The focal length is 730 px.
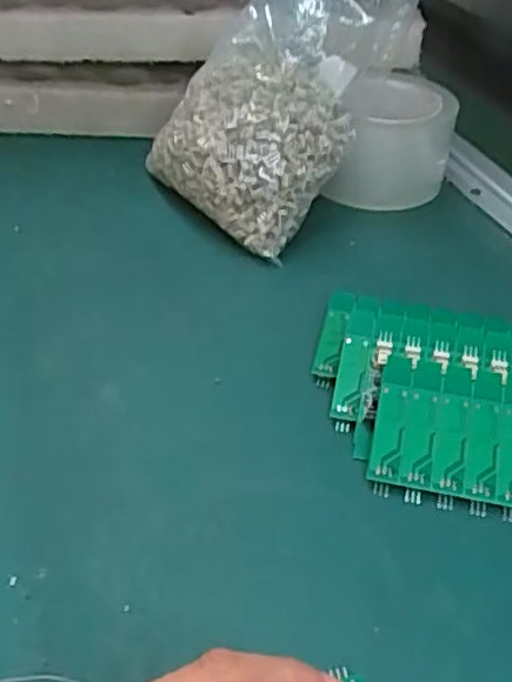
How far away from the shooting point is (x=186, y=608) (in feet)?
0.904

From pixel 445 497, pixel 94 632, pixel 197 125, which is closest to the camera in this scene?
pixel 94 632

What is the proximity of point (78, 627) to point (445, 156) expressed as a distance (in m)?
0.410

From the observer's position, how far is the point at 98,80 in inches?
22.72

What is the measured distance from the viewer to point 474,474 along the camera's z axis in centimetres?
31.6

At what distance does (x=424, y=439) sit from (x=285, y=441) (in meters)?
0.064

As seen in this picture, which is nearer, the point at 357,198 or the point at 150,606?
the point at 150,606

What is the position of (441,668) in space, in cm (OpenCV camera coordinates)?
(6.6, 11.7, 25.8)

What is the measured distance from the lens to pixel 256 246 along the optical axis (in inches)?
17.89

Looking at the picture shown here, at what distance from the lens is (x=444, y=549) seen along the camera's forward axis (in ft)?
0.980

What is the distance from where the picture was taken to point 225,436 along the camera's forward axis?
1.132ft

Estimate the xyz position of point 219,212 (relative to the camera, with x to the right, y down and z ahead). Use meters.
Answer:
(-0.023, -0.082, 0.462)

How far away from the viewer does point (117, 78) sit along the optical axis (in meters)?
0.588

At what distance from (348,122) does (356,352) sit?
0.184 metres

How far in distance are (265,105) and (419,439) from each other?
23.5 centimetres

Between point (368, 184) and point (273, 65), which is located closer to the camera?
point (273, 65)

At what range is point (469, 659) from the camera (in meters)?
0.261

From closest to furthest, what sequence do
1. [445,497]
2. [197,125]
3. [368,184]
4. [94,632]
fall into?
[94,632], [445,497], [197,125], [368,184]

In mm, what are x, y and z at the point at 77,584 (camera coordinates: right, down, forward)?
(-68, 93, 280)

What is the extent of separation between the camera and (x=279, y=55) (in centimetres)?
45.4

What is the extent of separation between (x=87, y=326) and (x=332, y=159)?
0.628 feet

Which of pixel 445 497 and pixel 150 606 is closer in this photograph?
pixel 150 606

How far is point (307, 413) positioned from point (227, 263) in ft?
0.437
